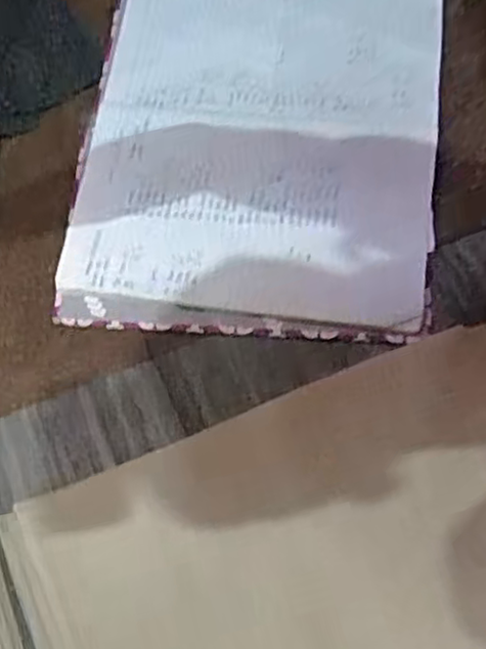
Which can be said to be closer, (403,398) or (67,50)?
(403,398)

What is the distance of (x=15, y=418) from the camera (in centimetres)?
56.5

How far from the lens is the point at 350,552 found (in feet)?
1.711

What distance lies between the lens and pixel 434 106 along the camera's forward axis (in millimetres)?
700

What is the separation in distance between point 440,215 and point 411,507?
0.290m

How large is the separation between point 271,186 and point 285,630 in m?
0.375

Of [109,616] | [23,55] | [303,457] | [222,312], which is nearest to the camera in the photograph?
[109,616]

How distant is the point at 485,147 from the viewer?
723mm

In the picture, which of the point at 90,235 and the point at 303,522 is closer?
the point at 303,522

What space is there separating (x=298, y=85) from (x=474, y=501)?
1.347ft

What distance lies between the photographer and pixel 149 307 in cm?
61.5

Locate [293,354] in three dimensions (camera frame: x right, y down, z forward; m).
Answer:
(0.039, 0.026, 0.607)

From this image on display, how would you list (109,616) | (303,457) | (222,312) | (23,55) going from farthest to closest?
1. (23,55)
2. (222,312)
3. (303,457)
4. (109,616)

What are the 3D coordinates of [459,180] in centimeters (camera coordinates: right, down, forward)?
(18.9, -12.3, 71.2)

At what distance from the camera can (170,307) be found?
2.021ft

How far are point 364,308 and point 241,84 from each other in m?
0.257

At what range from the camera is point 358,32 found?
740 mm

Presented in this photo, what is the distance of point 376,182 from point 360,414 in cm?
21.5

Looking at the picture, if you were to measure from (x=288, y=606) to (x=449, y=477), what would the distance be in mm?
148

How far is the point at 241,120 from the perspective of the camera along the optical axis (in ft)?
2.343

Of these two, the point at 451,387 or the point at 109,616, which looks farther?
the point at 451,387

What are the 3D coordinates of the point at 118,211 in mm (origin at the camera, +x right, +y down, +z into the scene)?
(-113, -99, 656)

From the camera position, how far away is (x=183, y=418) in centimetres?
58.5
